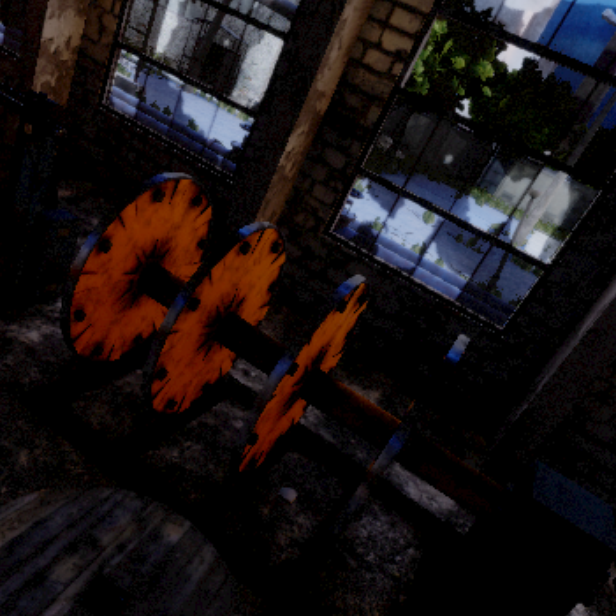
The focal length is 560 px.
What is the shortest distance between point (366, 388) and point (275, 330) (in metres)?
1.55

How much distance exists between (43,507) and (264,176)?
5589mm

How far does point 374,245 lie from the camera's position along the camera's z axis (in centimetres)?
1160

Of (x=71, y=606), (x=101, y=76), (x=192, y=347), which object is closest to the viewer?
(x=71, y=606)

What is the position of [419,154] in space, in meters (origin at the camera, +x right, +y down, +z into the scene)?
(8.71, -12.23, 48.60)

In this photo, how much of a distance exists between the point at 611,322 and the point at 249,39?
102ft

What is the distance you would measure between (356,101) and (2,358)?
18.1 feet

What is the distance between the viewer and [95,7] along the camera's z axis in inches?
357

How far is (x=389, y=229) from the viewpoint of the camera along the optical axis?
802 inches

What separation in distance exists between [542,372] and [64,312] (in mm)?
5889

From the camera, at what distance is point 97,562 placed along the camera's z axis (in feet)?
9.39

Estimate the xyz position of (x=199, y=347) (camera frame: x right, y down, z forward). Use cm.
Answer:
(-96, 36, 481)

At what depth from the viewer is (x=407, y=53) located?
24.8 ft

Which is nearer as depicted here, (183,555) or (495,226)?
(183,555)

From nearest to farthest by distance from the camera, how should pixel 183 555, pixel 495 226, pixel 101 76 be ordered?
1. pixel 183 555
2. pixel 101 76
3. pixel 495 226

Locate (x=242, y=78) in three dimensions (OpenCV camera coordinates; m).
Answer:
(-4.04, -13.03, 33.59)

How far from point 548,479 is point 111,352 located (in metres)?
3.94

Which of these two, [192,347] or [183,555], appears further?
[192,347]

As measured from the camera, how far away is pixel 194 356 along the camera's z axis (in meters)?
4.81

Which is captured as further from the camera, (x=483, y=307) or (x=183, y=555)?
(x=483, y=307)

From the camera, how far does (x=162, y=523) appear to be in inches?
130

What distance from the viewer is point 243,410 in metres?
6.10

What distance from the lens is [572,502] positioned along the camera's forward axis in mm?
4166
